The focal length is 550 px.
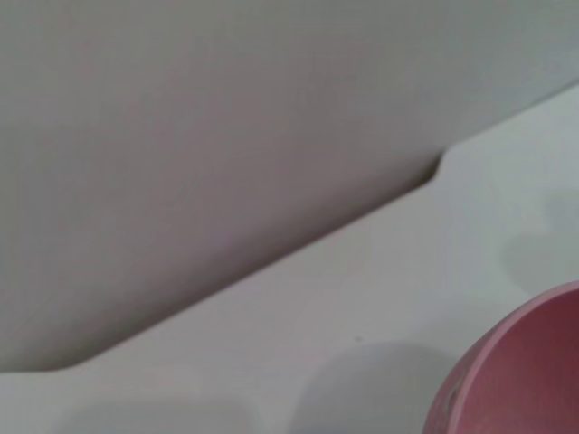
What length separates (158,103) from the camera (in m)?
0.266

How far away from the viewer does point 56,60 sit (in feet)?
0.730

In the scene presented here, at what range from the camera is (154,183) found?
299 mm

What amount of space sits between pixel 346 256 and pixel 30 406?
0.222m

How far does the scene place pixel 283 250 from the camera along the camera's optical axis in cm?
43.0

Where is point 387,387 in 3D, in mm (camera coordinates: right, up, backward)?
(62, -101, -331)

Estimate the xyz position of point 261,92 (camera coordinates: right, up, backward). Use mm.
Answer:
(-12, 70, -302)

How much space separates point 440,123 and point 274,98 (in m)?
0.192

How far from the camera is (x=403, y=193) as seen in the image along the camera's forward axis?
0.494 metres

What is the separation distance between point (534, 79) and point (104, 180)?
1.324 feet

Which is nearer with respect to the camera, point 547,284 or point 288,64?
point 288,64

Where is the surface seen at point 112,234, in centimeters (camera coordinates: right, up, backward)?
(-9.4, -0.8, -30.6)

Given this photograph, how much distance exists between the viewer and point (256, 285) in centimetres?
38.0

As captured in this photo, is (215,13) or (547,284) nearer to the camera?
(215,13)

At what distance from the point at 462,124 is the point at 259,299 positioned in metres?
0.242

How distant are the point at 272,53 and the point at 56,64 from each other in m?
0.110

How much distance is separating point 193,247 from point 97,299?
0.066 meters

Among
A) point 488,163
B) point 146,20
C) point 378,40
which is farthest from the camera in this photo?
point 488,163

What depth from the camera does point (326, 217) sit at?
1.435 ft

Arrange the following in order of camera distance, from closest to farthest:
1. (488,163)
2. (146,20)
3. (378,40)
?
(146,20)
(378,40)
(488,163)

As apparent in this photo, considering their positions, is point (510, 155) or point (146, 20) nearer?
point (146, 20)

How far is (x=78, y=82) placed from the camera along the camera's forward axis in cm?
23.4

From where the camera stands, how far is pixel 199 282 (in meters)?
0.387
